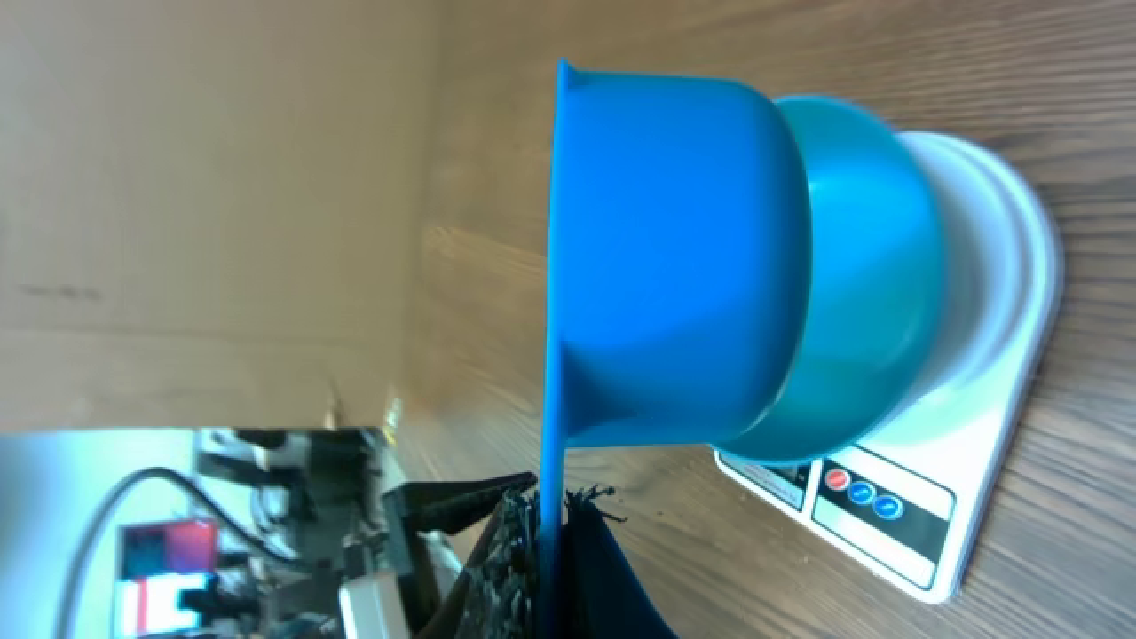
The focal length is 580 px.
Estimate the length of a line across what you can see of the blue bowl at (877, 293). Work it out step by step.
Actual span ≈ 13.8 cm
Opposite edges: (815, 456), (876, 117)
Apparent span = √((876 − 815)² + (456 − 117)²) = 344 px
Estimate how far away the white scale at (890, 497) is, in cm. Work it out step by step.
Actual span ≈ 20.1 cm
Opposite edges: (825, 539), (1029, 189)
Apparent span = √((1029 − 825)² + (539 − 189)²) = 405 px
Depth = focal length × actual span / apparent span = 580 × 20.1 / 405 = 28.8 cm
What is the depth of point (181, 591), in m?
2.219
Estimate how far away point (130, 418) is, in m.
0.858
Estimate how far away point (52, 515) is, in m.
2.393
